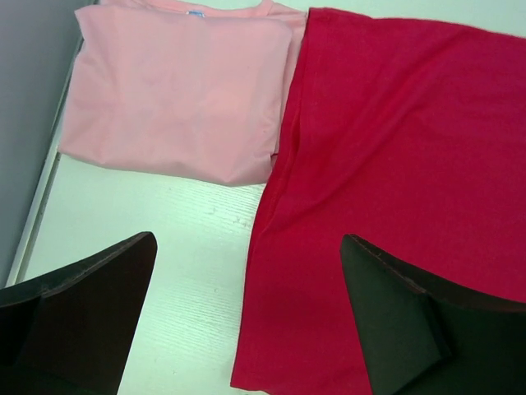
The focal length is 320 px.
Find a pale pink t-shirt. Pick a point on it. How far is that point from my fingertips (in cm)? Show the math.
Where the fingertips would meet: pixel (248, 239), depth: about 14.9 cm
Pale pink t-shirt: pixel (176, 95), depth: about 36.9 cm
Forward = object depth - fingertip depth = 36.9 - 14.9 = 22.0 cm
Right of the fingertips: about -9.1 cm
Down from the fingertips: about -14.1 cm
Distance = sqrt(forward^2 + right^2 + down^2) = sqrt(22.0^2 + (-9.1)^2 + (-14.1)^2) = 27.7 cm
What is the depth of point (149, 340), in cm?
36.4
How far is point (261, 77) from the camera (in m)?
0.360
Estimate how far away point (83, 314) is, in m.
0.091
